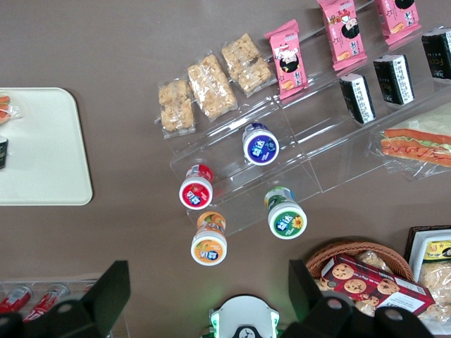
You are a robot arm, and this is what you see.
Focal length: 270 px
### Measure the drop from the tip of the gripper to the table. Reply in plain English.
To bring its tips level with the table, the hand must descend 0.449 metres.

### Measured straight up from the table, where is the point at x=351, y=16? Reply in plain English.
Measured up from the table, the point at x=351, y=16 is at 0.065 metres.

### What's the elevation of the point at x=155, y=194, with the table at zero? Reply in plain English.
Measured up from the table, the point at x=155, y=194 is at 0.000 metres.

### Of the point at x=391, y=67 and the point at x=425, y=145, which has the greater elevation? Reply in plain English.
The one that's higher is the point at x=425, y=145.

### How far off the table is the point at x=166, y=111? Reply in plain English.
Measured up from the table, the point at x=166, y=111 is at 0.048 metres.

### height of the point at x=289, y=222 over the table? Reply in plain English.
Measured up from the table, the point at x=289, y=222 is at 0.230 metres.

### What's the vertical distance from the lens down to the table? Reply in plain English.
The lens's height over the table is 0.577 metres.

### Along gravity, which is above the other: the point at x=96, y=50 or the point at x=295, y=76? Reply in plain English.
Of the point at x=96, y=50 and the point at x=295, y=76, the point at x=295, y=76 is higher.

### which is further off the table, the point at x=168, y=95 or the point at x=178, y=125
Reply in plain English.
Of the point at x=168, y=95 and the point at x=178, y=125, the point at x=178, y=125 is higher.

